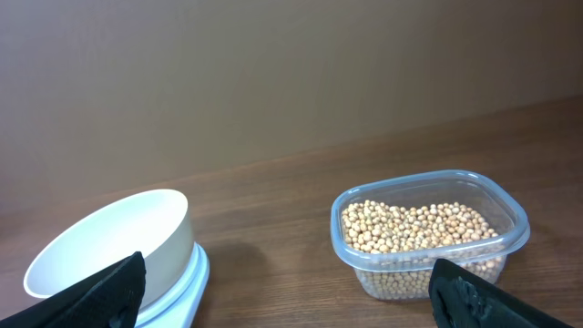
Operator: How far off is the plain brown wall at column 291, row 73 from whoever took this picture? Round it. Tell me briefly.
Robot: I'd say 56 cm.
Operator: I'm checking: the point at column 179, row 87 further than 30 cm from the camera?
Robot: yes
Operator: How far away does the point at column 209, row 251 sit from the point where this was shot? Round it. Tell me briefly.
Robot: Approximately 41 cm.
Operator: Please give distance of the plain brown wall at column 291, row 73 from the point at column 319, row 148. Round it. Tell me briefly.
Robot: It comes to 17 cm.
